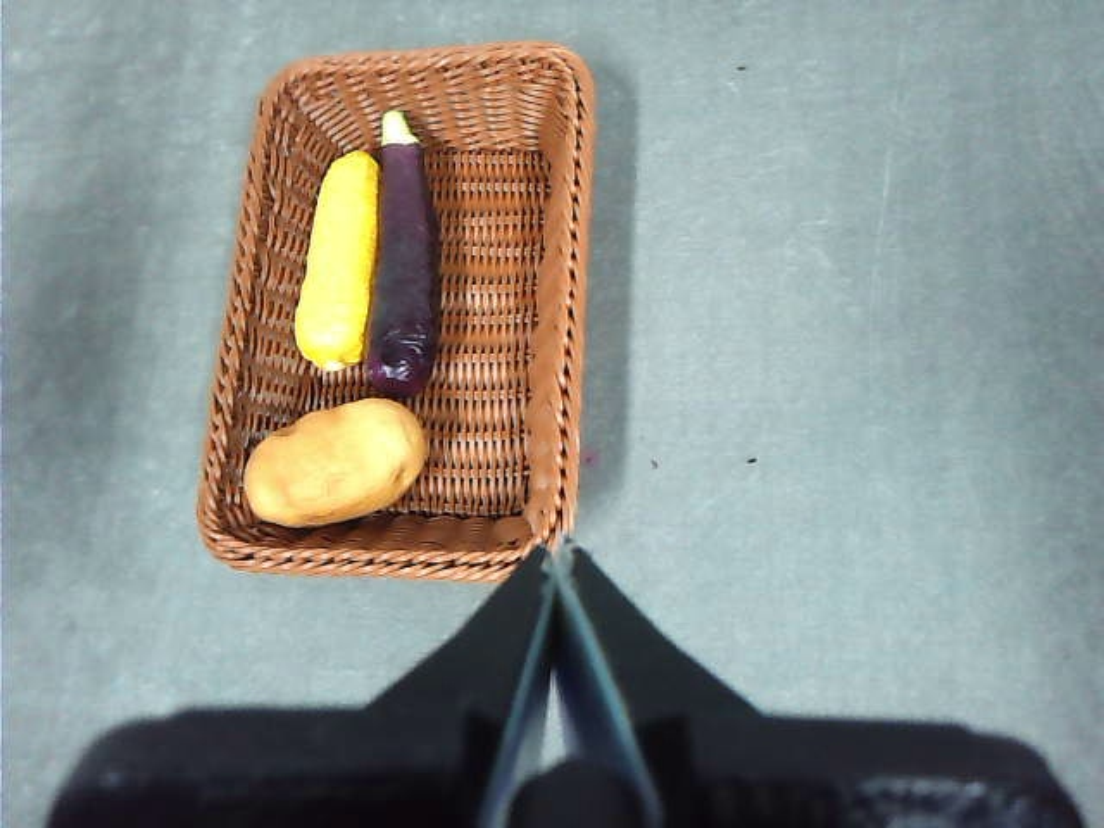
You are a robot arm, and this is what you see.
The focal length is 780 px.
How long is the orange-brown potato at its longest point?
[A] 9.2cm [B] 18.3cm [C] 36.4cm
A
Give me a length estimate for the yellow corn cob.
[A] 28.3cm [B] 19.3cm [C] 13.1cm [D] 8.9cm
C
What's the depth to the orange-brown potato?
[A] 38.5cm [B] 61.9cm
A
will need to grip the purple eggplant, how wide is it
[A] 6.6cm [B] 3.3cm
B
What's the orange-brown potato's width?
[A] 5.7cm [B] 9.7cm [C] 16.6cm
A
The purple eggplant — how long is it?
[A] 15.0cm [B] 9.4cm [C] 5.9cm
A
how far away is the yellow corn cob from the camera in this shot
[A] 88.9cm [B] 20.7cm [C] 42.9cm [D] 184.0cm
C
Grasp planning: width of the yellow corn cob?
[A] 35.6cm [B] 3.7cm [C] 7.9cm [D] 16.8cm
B
